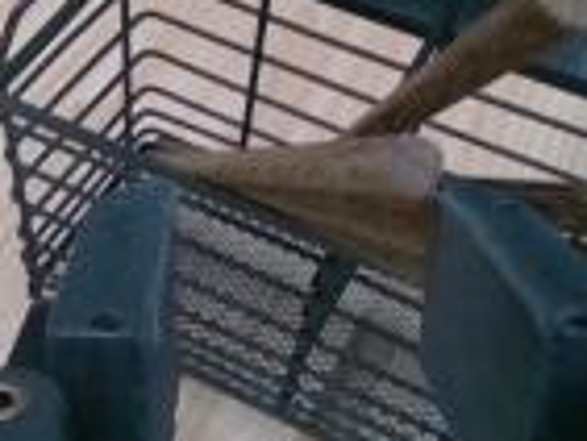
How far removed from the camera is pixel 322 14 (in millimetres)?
454

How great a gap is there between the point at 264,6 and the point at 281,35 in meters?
0.180

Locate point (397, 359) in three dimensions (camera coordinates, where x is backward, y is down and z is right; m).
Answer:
(-0.331, 0.050, 0.036)

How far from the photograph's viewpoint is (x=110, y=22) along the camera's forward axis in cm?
43.2

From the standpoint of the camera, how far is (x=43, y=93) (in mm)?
396

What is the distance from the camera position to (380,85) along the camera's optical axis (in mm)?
427

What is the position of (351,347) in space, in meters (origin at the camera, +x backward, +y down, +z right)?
(-0.330, 0.046, 0.020)

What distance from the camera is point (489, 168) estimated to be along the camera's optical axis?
1.314 ft

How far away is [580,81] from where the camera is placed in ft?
0.816

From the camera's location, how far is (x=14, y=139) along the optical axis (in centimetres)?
24.5

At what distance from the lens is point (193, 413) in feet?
1.016

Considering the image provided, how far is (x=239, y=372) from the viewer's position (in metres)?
0.292

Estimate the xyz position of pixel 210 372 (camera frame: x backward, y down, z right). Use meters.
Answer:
(-0.295, 0.050, -0.028)
